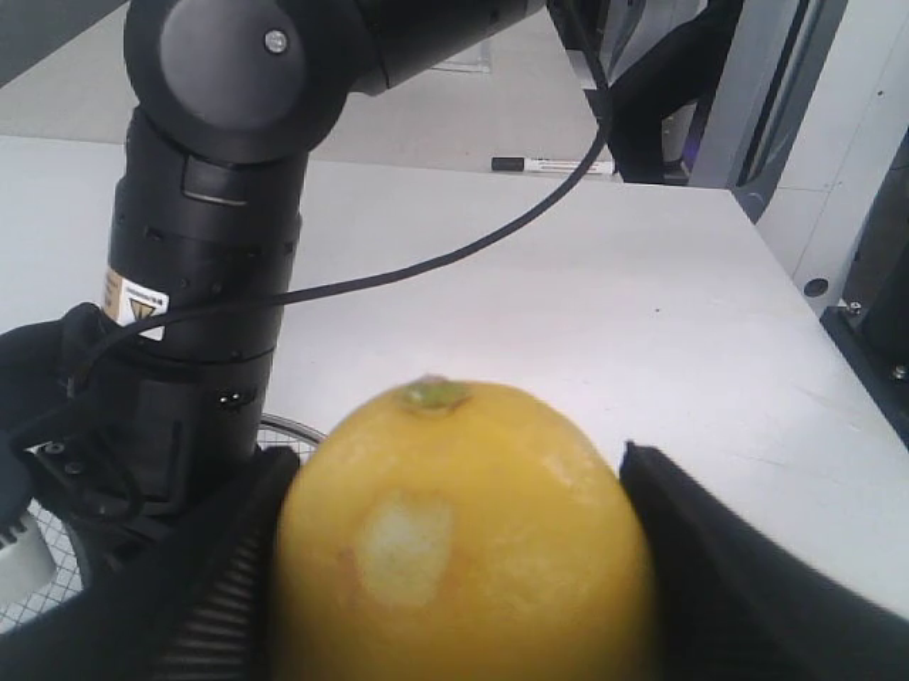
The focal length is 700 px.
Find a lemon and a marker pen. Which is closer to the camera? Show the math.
Lemon: at (460, 531), depth: about 8.1 cm
Marker pen: at (551, 168), depth: about 75.1 cm
Depths: 8.1 < 75.1
Closer to the camera: lemon
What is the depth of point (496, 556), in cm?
8.0
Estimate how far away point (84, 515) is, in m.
0.230
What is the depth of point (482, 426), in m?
0.094
